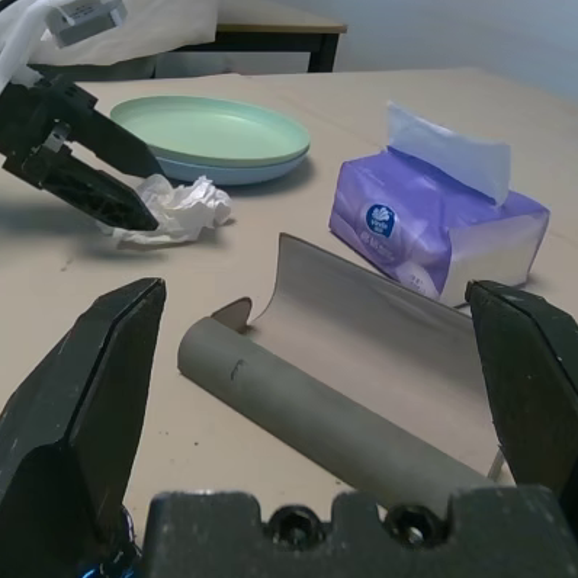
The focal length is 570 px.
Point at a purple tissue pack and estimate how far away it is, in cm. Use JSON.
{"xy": [427, 228], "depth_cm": 36.1}
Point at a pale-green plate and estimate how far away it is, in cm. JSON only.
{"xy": [185, 129], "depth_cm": 56.7}
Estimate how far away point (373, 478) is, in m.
0.233
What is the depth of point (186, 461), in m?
0.241
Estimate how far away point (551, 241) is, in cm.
48.7
